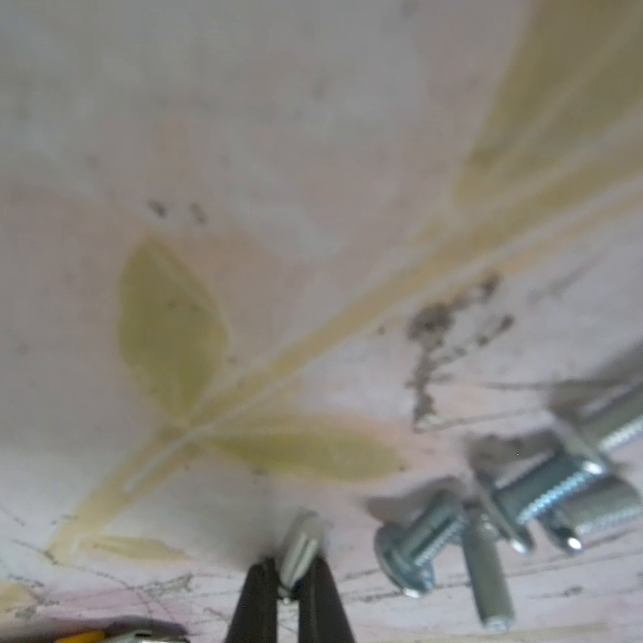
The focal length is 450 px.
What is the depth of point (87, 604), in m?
0.117
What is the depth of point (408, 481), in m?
0.072
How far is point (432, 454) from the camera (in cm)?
6.6
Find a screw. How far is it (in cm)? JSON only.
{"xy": [406, 548], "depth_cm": 7.5}
